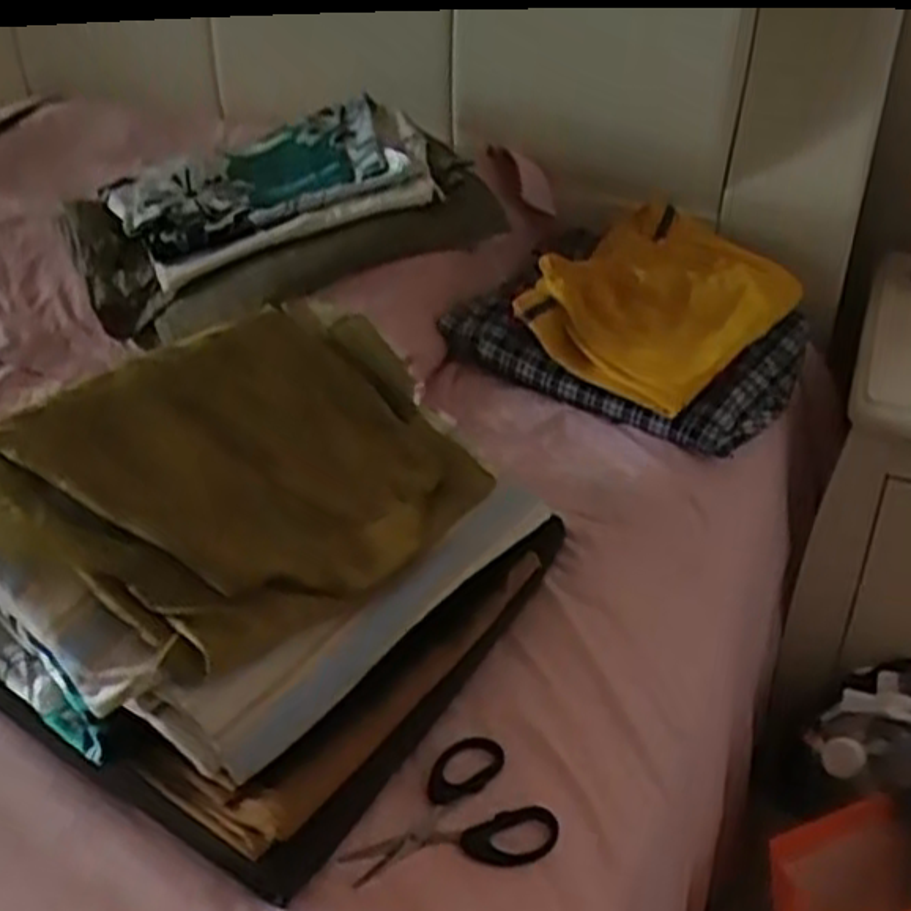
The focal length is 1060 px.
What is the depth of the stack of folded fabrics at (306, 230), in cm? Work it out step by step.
Edge pixels: (87, 292), (470, 162)
Real span: about 32.0 cm
Span in the image = sqrt((470 - 87)^2 + (292 - 162)^2) = 404 px
Depth = focal length * real span / span in the image = 1060 * 32.0 / 404 = 84.0 cm
